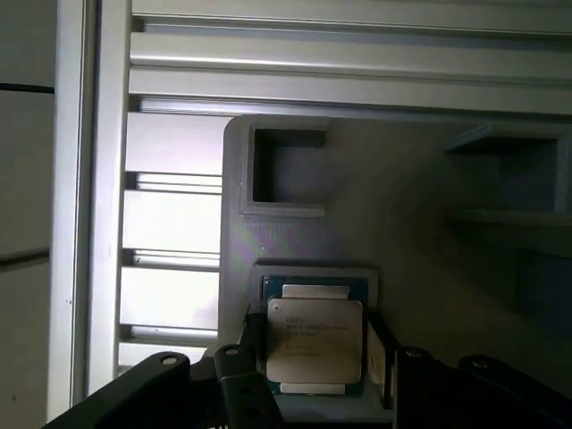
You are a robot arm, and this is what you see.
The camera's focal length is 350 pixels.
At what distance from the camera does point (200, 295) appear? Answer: Around 18.1 centimeters.
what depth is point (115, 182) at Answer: Around 18.0 centimeters.
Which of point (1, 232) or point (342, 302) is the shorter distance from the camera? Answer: Point (342, 302).
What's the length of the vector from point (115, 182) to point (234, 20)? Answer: Around 10.2 centimeters.
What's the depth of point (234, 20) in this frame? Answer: Around 17.6 centimeters.
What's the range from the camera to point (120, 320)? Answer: Around 18.3 centimeters.
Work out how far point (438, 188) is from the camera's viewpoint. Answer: Around 17.0 centimeters.
